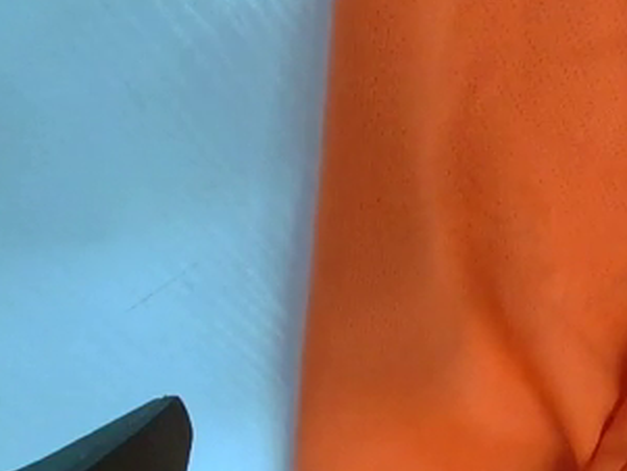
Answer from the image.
Query: Could you check if the orange t-shirt at column 586, row 226 is closer to the camera than 10 cm? Return a boolean. (Use "N/A" if it's out of view.)
Result: False
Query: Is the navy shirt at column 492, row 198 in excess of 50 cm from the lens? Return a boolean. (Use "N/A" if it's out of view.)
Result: N/A
Query: Roughly how much farther back than the surface at column 107, row 34 is the surface at column 615, row 292?
Result: About 2.9 cm.
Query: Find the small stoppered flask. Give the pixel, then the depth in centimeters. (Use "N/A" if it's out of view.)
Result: N/A
